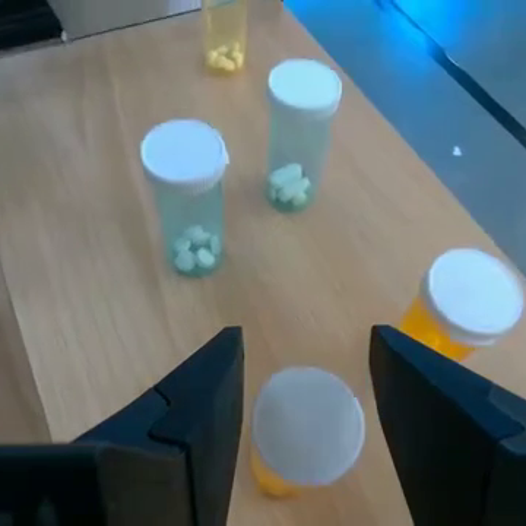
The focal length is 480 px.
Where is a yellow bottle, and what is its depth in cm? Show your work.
Position in the image: (233, 29)
Edges: (203, 36), (246, 36)
Span in pixels = 246 − 203 = 43 px
Real span ≈ 2.2 cm
Distance from the camera = focal length × real span / span in pixels = 480 × 2.2 / 43 = 24.6 cm
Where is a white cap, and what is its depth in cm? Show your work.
Position in the image: (472, 291)
Edges: (441, 256), (505, 332)
Span in pixels = √((505 − 441)² + (332 − 256)²) = 99 px
Real span ≈ 2.6 cm
Distance from the camera = focal length × real span / span in pixels = 480 × 2.6 / 99 = 12.6 cm
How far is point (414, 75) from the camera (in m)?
1.85
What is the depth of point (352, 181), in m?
0.23
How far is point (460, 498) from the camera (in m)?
0.07
